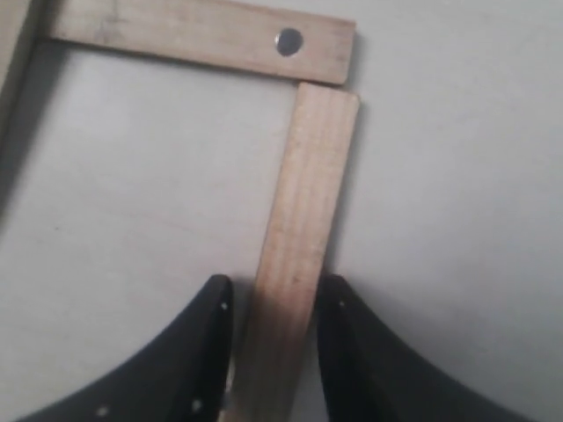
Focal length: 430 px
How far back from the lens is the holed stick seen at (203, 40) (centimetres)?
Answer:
11.6 centimetres
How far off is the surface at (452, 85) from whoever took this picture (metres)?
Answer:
0.131 metres
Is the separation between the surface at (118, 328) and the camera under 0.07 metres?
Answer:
No
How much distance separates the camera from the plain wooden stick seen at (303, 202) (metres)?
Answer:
0.115 metres
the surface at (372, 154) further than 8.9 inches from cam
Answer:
No
